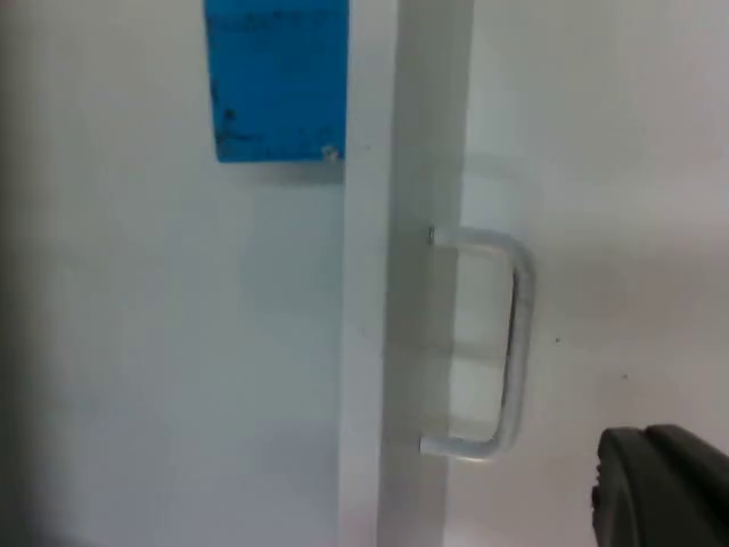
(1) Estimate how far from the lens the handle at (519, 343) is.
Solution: Approximately 22.2 cm
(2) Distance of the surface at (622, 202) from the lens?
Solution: Approximately 20.6 cm
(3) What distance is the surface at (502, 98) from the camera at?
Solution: Approximately 21.6 cm
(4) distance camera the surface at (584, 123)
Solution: Approximately 20.7 cm
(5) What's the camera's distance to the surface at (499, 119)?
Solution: Approximately 21.8 cm
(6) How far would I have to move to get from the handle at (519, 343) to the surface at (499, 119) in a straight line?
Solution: Approximately 7.1 cm
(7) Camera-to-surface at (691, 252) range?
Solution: Approximately 20.0 cm
